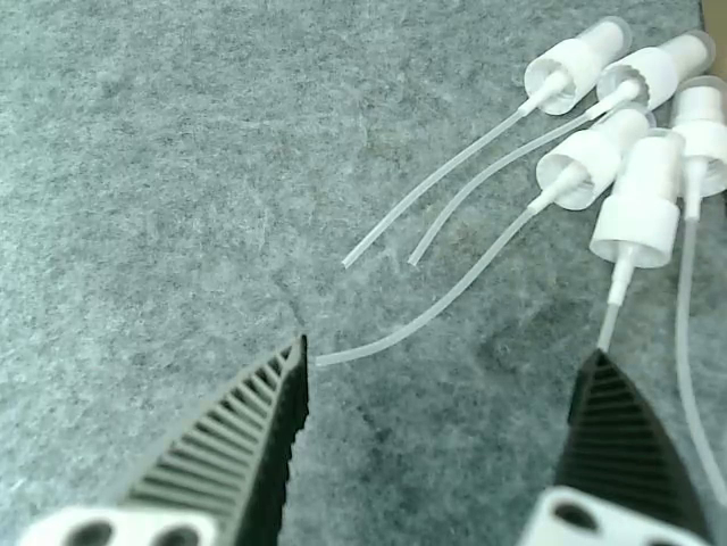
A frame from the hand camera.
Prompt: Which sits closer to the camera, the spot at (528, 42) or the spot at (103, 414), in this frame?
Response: The spot at (103, 414).

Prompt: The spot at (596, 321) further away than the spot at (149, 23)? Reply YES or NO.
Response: NO.

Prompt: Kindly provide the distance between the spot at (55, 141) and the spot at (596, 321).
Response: 21.6 centimeters.

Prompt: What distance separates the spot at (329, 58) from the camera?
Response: 21.3 centimeters.

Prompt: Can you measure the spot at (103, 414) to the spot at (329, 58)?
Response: 15.9 centimeters.

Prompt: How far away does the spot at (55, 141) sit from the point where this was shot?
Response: 20.7 centimeters.

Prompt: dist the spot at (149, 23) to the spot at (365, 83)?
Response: 10.4 centimeters.

